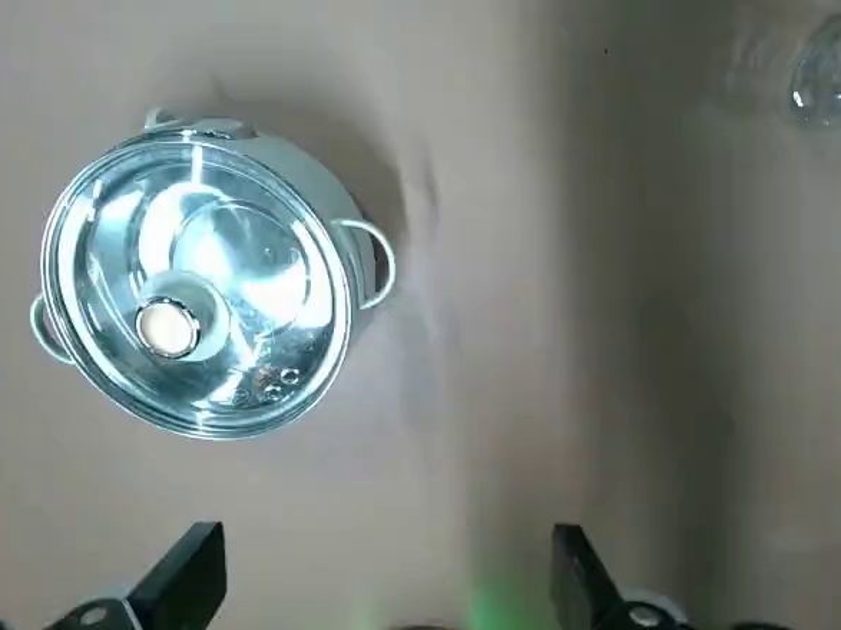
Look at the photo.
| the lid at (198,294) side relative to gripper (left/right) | Left |
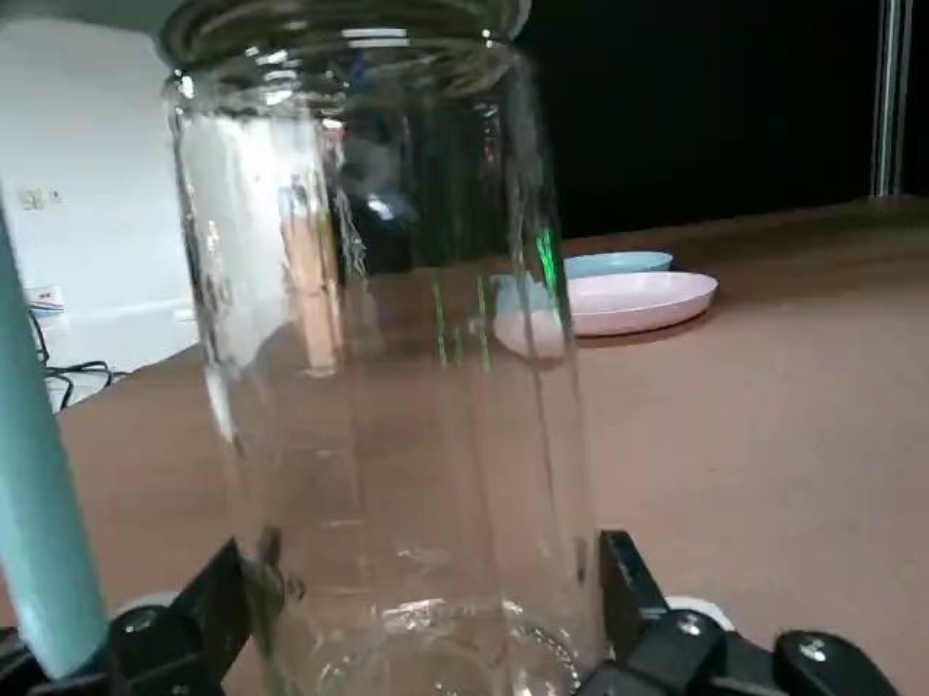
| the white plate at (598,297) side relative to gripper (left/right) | Right |
